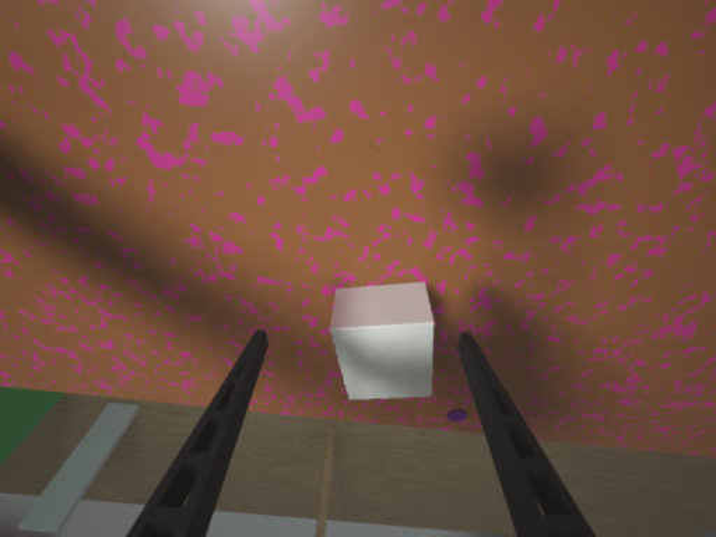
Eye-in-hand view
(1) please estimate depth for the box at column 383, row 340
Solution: 18.5 cm
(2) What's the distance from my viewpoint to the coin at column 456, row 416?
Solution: 30.6 cm
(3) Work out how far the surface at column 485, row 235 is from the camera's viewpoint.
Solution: 18.3 cm
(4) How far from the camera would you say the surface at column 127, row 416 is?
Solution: 208.8 cm
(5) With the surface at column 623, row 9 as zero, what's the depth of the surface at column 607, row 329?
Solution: 10.7 cm
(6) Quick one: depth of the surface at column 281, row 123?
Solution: 15.0 cm
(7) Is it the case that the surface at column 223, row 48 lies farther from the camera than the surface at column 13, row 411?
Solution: no
